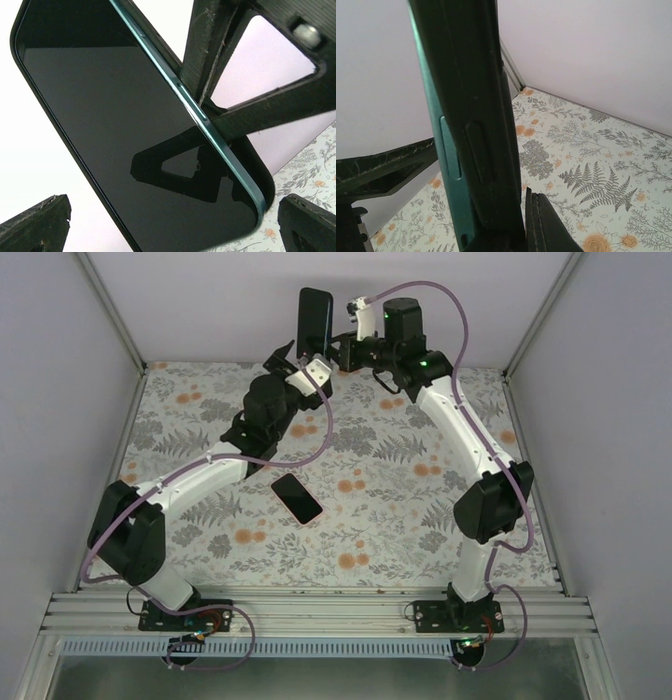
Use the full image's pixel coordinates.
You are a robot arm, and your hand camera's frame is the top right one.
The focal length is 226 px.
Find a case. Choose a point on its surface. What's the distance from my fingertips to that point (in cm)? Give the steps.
Where the fingertips would meet: at (521, 208), depth ≈ 9.5 cm
Case: at (487, 121), depth ≈ 4.5 cm
Ahead = object depth − fingertip depth = 4.5 − 9.5 = -5.0 cm
Right of the fingertips ≈ -0.8 cm
Down from the fingertips ≈ -3.5 cm
Total distance = √(ahead² + right² + down²) = √((-5.0)² + (-0.8)² + (-3.5)²) = 6.2 cm
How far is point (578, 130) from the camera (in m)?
0.56
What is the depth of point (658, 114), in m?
0.44
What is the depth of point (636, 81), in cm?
41.5
